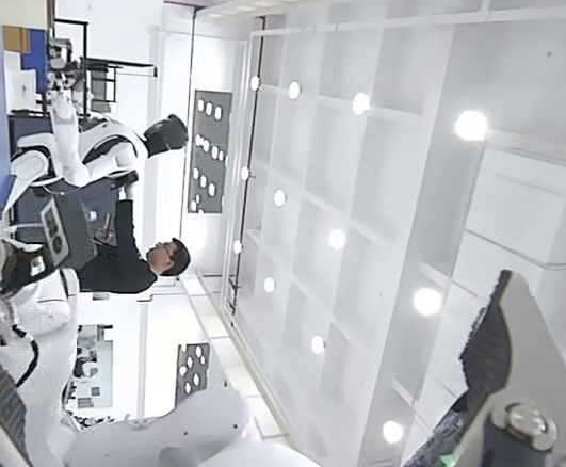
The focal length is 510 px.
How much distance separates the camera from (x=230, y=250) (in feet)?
36.077

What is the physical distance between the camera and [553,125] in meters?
6.185

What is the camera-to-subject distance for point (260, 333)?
11047mm

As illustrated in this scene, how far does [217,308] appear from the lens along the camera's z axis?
10.894m

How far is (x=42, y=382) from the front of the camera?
1.850 ft

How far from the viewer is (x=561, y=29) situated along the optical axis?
6111 mm

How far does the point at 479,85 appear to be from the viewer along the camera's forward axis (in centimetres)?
708.5

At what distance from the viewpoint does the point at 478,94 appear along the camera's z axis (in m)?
7.107

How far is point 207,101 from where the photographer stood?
10.174 metres
